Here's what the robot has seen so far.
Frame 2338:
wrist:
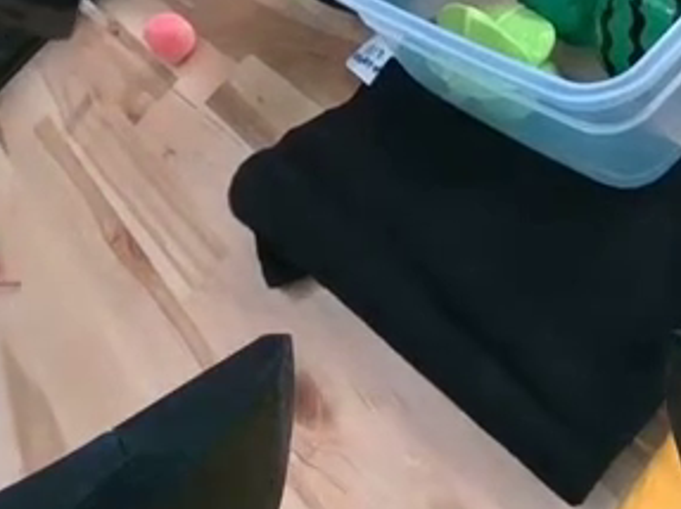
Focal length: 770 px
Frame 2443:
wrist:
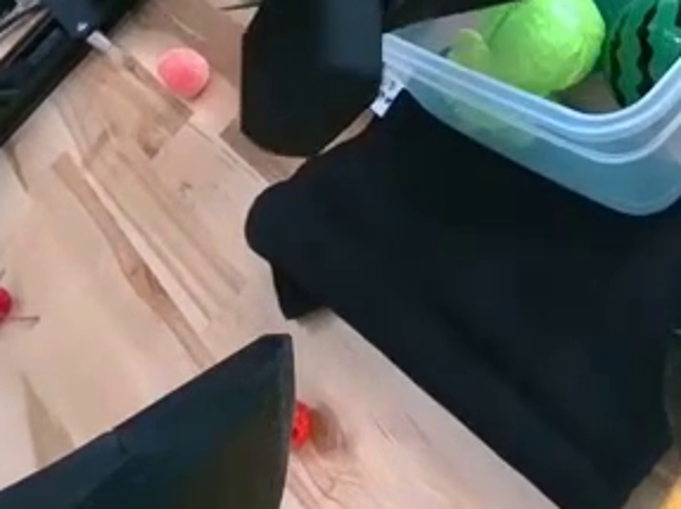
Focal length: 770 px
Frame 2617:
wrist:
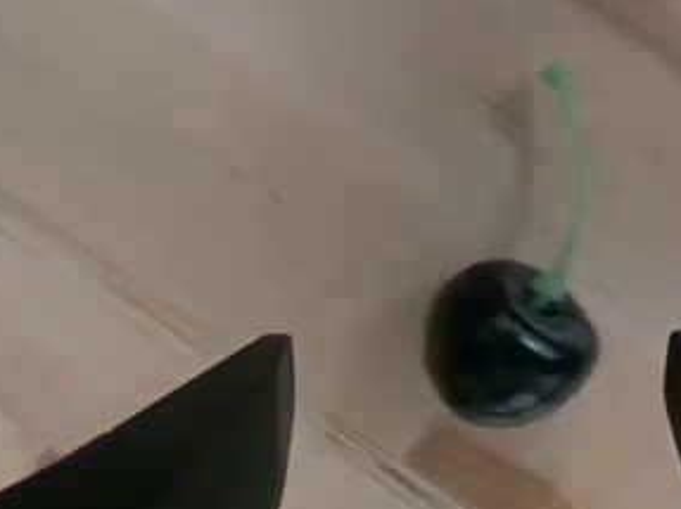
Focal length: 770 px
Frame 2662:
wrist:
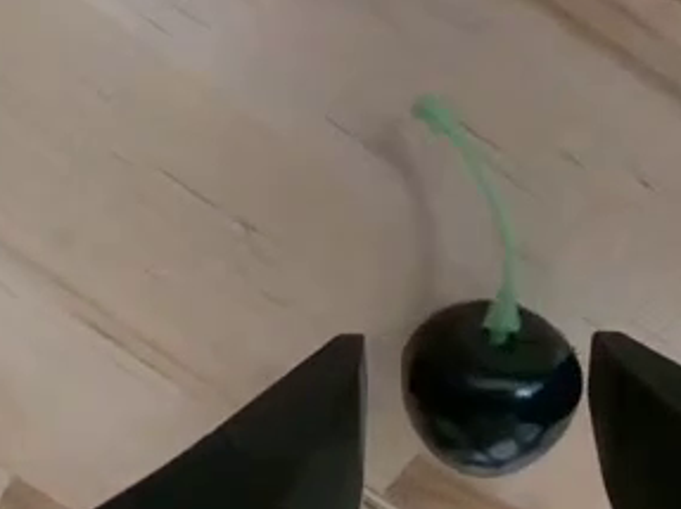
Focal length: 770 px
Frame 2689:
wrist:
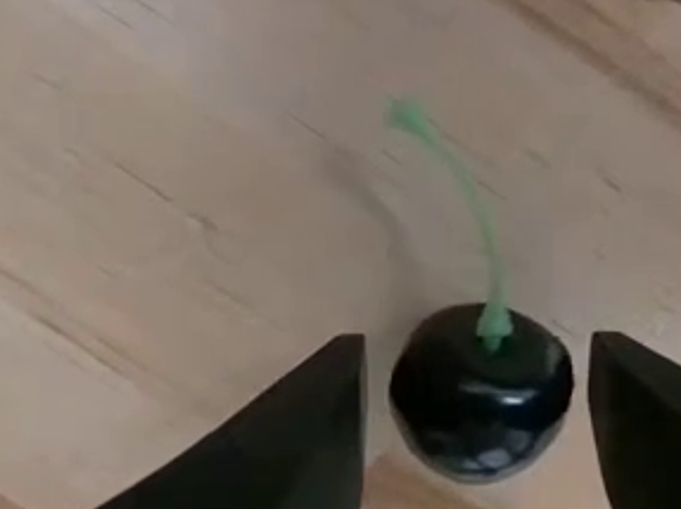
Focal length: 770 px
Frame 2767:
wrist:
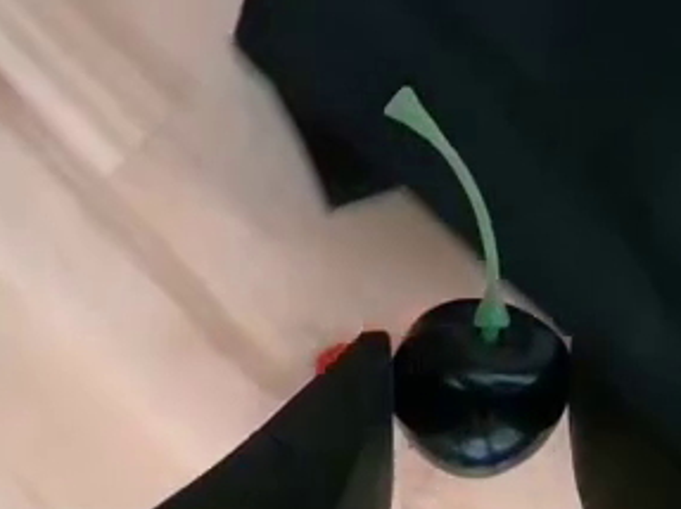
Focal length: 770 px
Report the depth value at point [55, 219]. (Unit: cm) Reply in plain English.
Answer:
The depth of point [55, 219] is 24 centimeters.
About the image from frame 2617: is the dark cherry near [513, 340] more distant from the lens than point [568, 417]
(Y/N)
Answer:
N
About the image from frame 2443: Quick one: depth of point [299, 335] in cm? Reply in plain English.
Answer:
Point [299, 335] is at a depth of 40 centimeters.
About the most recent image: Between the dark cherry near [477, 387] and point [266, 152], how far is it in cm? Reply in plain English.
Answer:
Measured point to point, point [266, 152] and the dark cherry near [477, 387] are 14 centimeters apart.
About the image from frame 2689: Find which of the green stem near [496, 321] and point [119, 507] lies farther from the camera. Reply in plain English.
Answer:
Checking the green stem near [496, 321] against point [119, 507], the farther from the camera turns out to be the green stem near [496, 321].
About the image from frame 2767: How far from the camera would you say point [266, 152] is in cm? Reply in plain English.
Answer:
The z-distance from the camera to point [266, 152] is 22 centimeters.
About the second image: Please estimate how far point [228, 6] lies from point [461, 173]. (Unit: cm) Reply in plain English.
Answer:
Measured in 3D, the distance from point [228, 6] to point [461, 173] is 30 centimeters.
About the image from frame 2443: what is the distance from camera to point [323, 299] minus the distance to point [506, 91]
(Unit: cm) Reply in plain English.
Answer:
The front-to-back separation from point [506, 91] back to point [323, 299] is 10 centimeters.
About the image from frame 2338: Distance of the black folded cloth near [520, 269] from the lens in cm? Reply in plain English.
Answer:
Seen from the camera, the black folded cloth near [520, 269] lies at a depth of 32 centimeters.
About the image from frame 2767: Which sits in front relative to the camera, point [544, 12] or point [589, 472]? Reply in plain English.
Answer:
Point [544, 12] and point [589, 472] differ in depth, and the closer of them is point [589, 472].
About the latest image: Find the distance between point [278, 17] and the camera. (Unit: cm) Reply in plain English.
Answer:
Judging by eye, point [278, 17] is 19 centimeters from the camera.
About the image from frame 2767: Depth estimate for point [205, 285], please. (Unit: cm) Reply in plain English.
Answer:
The image puts point [205, 285] at a depth of 23 centimeters.
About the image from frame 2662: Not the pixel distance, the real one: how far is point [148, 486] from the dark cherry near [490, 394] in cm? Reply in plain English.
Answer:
The distance of point [148, 486] from the dark cherry near [490, 394] is about 5 centimeters.
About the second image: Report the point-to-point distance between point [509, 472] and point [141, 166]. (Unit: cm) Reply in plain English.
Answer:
The distance separating point [509, 472] and point [141, 166] is roughly 35 centimeters.
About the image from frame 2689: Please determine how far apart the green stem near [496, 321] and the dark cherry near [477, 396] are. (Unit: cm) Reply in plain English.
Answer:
A string stretched from the green stem near [496, 321] to the dark cherry near [477, 396] would measure 1 centimeter.
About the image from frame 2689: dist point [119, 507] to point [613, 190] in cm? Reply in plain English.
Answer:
Straight-line distance, point [119, 507] to point [613, 190]: 8 centimeters.
